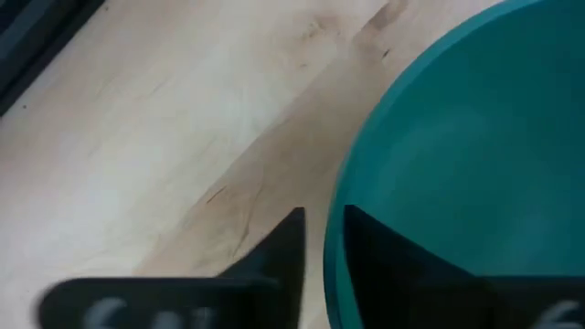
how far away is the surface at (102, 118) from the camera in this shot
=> 14 cm.
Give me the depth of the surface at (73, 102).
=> 14 cm.
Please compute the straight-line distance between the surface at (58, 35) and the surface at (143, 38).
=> 3 cm.
